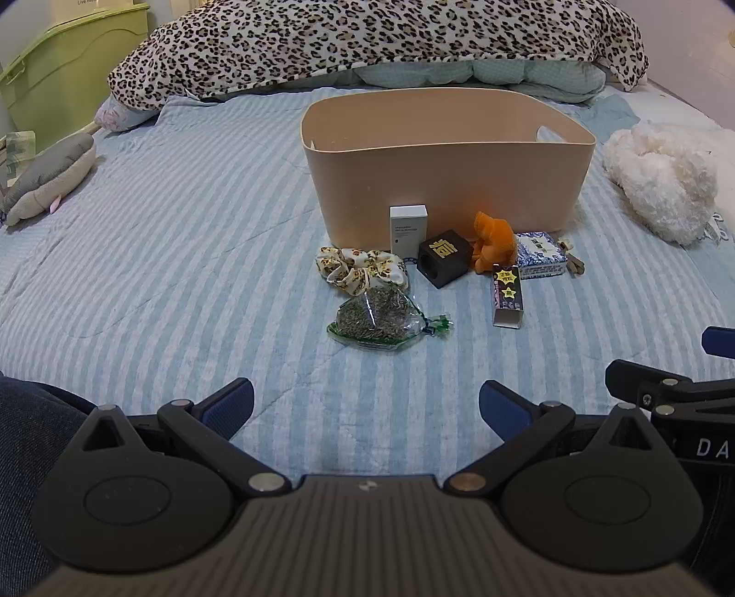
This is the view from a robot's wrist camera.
What's the z-distance of the leopard scrunchie from the camera? No need to be exact. Write numbers in words.
Twenty-nine centimetres.
Does the white box near [408, 229] measure less than 6 centimetres from side to side? Yes or no?
Yes.
What's the depth of the black cube box near [443, 257] in this frame? No need to be exact. Write numbers in words.
Twenty-nine centimetres.
What distance is the blue-white box near [540, 255] from the camera at? No need to be exact. Write numbers in words.
Thirty centimetres.
Identify whichever of the leopard-print duvet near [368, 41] and the orange plush toy lies farther from the camera.
The leopard-print duvet.
What's the camera depth reading for the beige plastic bin? No need to be exact. Write numbers in words.
Twenty-eight centimetres.
